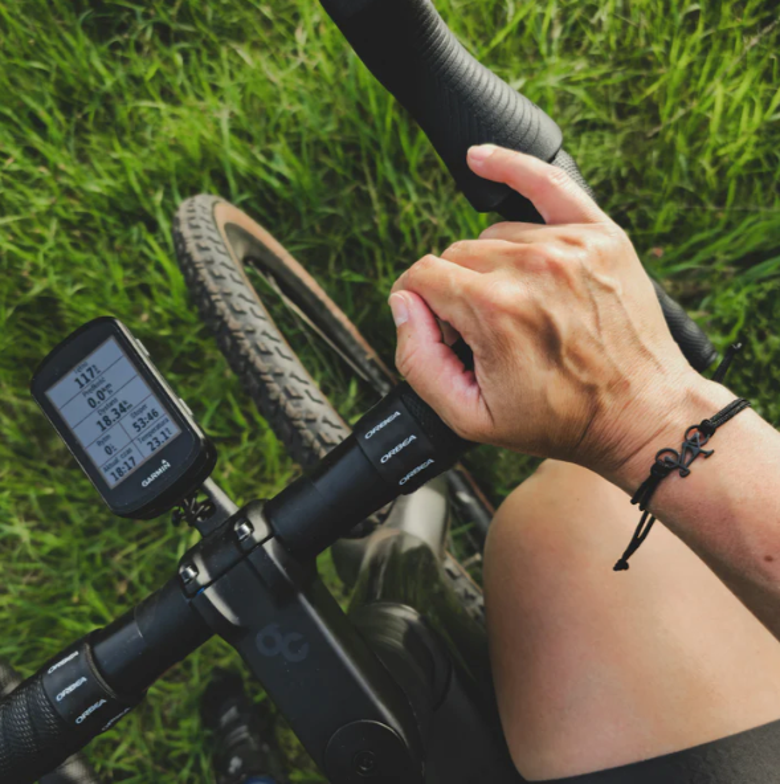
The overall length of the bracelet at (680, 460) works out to 10 centimetres.
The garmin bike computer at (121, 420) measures 5 centimetres across.
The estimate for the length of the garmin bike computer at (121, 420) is 8 centimetres.
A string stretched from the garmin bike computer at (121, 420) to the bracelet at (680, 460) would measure 23 centimetres.
